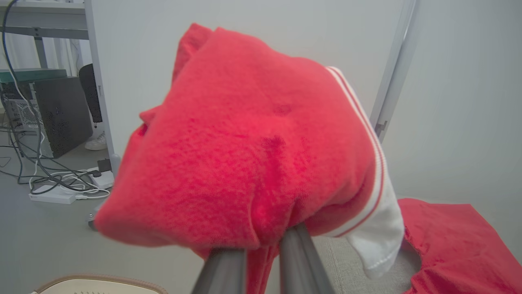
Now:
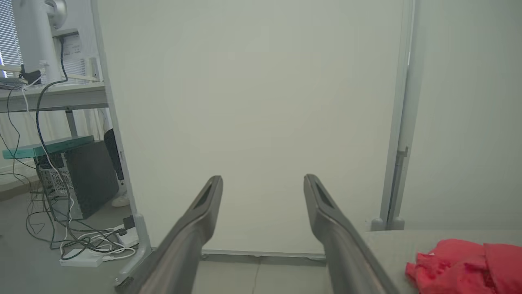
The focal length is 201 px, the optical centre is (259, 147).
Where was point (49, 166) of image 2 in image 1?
[18, 97]
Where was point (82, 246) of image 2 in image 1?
[53, 183]
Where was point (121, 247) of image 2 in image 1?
[95, 188]
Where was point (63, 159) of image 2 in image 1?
[32, 90]
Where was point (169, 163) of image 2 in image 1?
[152, 105]
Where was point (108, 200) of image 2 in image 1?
[81, 142]
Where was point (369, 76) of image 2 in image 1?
[368, 43]
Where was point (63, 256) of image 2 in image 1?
[32, 191]
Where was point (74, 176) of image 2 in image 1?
[43, 111]
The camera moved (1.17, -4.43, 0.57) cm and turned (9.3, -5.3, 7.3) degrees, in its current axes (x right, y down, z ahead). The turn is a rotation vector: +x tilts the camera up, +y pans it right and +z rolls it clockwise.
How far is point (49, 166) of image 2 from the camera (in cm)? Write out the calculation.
Same point in image 1: (18, 97)
Lens distortion: too large to triangulate
Estimated depth ≈ 107.6 cm
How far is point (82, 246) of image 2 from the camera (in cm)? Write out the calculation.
Same point in image 1: (53, 183)
Lens distortion: too large to triangulate
Estimated depth ≈ 93.0 cm
